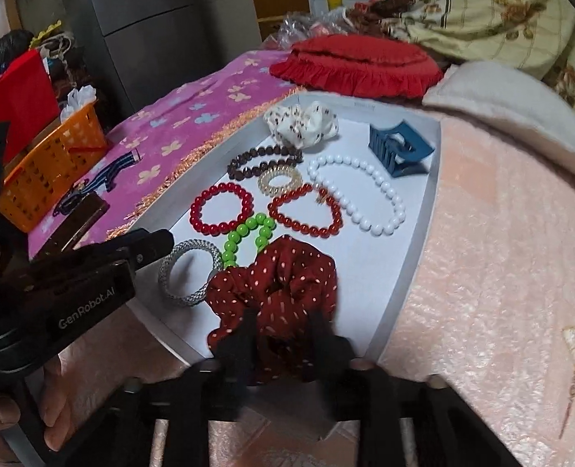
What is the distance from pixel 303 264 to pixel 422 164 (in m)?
0.187

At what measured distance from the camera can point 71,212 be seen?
0.925ft

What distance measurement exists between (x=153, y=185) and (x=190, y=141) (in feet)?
0.332

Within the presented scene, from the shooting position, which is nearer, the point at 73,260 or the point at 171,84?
the point at 73,260

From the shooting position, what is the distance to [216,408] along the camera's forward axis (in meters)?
0.060

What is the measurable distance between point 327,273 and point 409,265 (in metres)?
0.065

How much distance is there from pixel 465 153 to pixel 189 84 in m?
0.668

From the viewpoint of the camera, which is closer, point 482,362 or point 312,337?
point 312,337

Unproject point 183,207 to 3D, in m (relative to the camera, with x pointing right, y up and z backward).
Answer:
(-0.102, 0.026, -0.235)

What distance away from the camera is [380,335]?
141 millimetres

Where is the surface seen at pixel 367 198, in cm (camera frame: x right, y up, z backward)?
(7.0, 3.2, -21.7)

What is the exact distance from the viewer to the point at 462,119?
317 mm

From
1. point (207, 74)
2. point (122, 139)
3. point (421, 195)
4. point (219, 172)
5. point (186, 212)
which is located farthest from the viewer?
point (207, 74)

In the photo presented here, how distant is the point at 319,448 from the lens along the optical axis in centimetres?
10.4

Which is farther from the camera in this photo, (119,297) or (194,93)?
(194,93)

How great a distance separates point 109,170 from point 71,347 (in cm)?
28.4

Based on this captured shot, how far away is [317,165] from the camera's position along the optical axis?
0.243 m

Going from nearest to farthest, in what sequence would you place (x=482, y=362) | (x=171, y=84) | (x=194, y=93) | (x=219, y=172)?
(x=482, y=362) < (x=219, y=172) < (x=194, y=93) < (x=171, y=84)

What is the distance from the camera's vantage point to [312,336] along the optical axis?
9.3 cm

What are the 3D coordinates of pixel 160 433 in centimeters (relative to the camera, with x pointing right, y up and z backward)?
(-8.0, -12.6, -10.9)

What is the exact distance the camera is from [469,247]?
0.176 meters

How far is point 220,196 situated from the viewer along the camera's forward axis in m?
0.243

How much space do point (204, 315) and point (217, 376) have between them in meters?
0.105
